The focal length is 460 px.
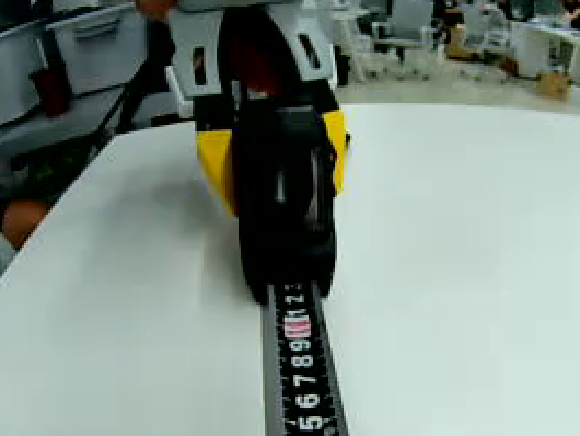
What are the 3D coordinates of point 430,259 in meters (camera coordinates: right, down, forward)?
(0.072, 0.020, 0.230)

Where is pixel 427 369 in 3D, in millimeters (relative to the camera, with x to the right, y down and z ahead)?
(53, 57, 166)

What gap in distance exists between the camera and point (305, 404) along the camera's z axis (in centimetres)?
14.8

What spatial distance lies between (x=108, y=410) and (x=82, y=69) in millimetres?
1254

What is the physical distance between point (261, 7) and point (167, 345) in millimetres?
205

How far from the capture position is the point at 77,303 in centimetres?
23.4

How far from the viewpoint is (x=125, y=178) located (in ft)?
1.313

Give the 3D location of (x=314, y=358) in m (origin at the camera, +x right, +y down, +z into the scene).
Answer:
(0.009, 0.053, 0.169)

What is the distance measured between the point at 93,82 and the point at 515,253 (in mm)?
1260

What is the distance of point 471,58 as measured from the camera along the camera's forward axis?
4.379 metres

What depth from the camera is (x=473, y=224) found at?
258 millimetres

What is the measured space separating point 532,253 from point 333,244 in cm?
11.2

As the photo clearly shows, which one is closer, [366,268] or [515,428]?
[515,428]

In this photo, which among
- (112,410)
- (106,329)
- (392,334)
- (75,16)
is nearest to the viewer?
(112,410)

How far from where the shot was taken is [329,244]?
219 millimetres

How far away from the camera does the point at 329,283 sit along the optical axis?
0.218 meters

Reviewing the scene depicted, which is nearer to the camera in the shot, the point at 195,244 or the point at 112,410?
the point at 112,410

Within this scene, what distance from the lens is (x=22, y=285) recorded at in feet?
0.847

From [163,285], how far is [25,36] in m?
1.177

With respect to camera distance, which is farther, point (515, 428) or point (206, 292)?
point (206, 292)

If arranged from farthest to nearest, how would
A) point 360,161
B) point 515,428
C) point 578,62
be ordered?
point 578,62 → point 360,161 → point 515,428

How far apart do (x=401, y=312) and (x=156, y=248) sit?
15.8 cm

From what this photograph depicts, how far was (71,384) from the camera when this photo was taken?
6.88 inches
